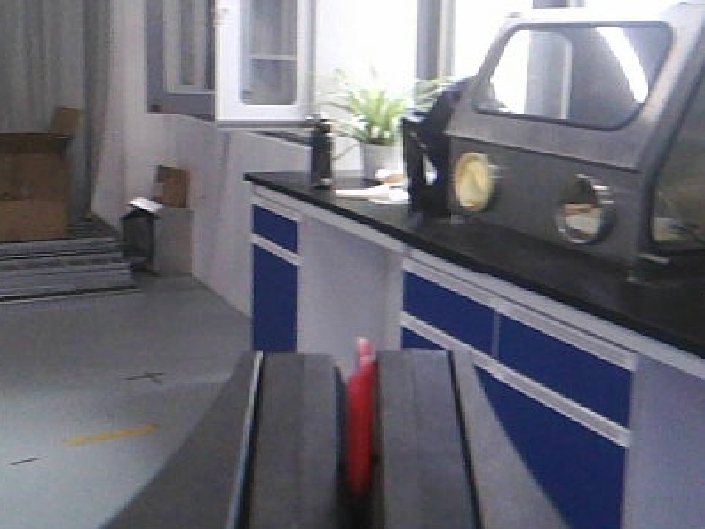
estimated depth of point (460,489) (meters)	0.09
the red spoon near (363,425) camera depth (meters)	0.10
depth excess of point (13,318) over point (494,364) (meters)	1.76
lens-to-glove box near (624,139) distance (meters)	1.74
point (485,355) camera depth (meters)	1.95
